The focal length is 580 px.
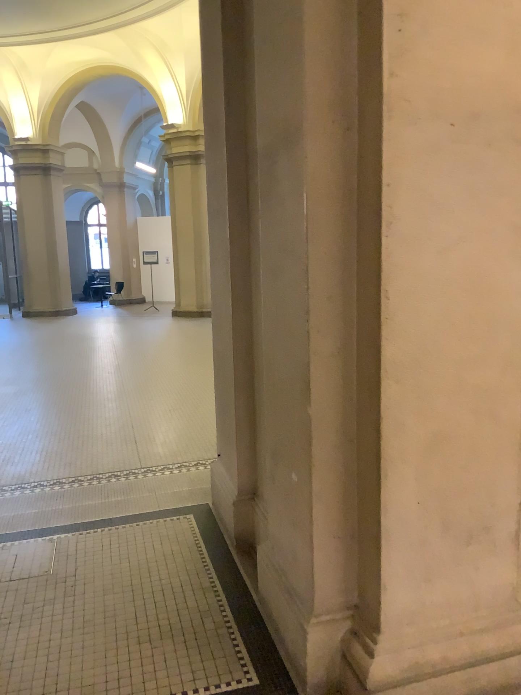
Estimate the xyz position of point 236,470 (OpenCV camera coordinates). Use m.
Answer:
(-0.13, 0.70, 3.11)

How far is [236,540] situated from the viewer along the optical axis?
306 centimetres

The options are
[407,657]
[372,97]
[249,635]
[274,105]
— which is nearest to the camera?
[372,97]

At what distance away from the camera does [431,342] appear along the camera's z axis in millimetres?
1832

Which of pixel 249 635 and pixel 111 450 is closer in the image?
pixel 249 635

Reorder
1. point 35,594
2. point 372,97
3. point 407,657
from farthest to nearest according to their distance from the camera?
point 35,594, point 407,657, point 372,97

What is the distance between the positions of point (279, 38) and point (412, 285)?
0.97 metres

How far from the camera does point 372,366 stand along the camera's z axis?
1909 millimetres

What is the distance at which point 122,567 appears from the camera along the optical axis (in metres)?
2.87

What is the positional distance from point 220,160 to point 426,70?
56.1 inches

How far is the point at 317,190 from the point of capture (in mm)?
1835

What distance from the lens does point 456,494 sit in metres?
1.94

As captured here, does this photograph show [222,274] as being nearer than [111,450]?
Yes

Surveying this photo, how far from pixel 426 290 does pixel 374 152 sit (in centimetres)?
46

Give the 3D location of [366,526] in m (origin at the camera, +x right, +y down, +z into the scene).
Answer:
(0.38, 0.66, 2.02)

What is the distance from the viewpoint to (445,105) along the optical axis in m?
1.73

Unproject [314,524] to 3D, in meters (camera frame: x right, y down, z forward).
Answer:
(0.19, 0.65, 2.02)

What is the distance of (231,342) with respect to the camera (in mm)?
2961

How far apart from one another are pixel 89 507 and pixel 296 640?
1896mm

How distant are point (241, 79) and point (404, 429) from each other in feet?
6.14

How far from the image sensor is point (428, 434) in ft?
6.16

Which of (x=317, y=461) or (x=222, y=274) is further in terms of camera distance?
(x=222, y=274)

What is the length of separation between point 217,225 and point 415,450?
1.64m
